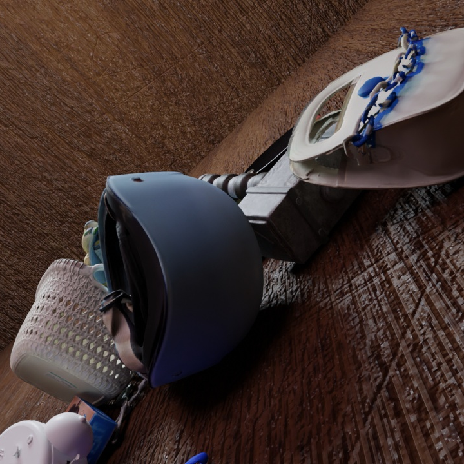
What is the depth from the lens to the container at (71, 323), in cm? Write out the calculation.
Edge pixels: (67, 259), (67, 402)
Physical span parallel to the image plane ≈ 20.0 cm
Span in pixels = 402 − 259 = 143 px
Focal length ≈ 590 px
Distance from the camera = focal length × physical span / span in pixels = 590 × 20.0 / 143 = 82.5 cm
